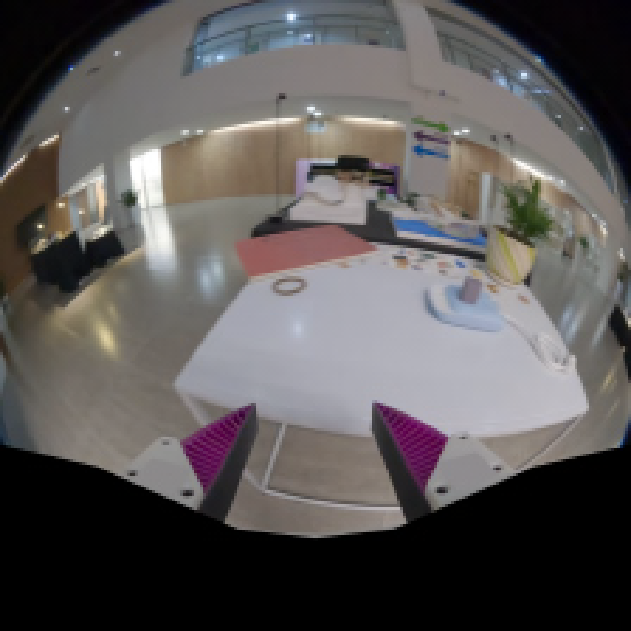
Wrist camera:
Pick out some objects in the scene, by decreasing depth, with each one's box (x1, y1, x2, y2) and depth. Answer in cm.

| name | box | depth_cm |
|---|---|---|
| potted green plant | [118, 189, 138, 211] | 391.6 |
| black chair | [335, 155, 369, 172] | 339.8 |
| blue board | [392, 217, 487, 248] | 93.1 |
| red mat | [234, 225, 377, 279] | 65.3 |

